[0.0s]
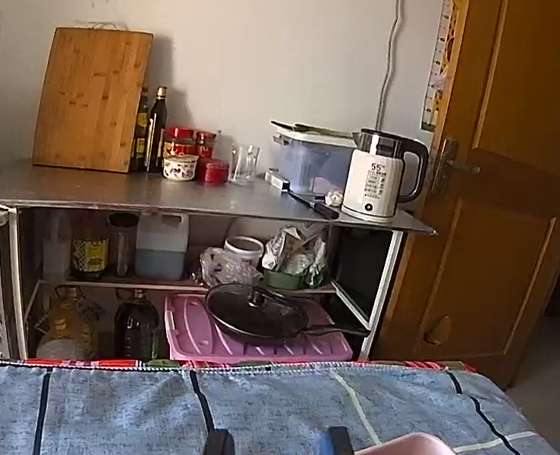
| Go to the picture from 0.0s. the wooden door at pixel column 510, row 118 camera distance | 1.39 metres |
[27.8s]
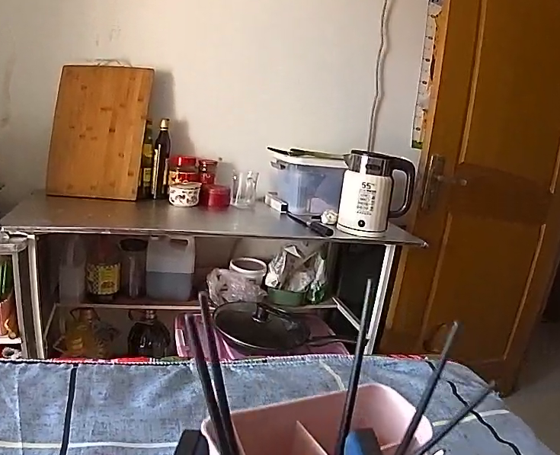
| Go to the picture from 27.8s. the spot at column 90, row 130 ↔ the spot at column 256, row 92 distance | 0.57 metres |
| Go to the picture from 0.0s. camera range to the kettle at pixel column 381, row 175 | 1.21 metres |
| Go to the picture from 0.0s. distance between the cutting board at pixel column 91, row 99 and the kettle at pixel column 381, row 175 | 0.86 metres |
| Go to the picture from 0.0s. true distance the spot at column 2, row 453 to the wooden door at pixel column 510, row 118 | 1.57 metres |
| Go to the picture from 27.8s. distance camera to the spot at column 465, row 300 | 1.65 metres |
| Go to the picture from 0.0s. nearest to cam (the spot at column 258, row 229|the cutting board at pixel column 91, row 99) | The cutting board at pixel column 91, row 99 |
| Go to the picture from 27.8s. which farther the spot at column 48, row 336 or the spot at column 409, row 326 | The spot at column 409, row 326 |
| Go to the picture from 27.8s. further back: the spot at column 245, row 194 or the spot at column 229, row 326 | The spot at column 245, row 194 |
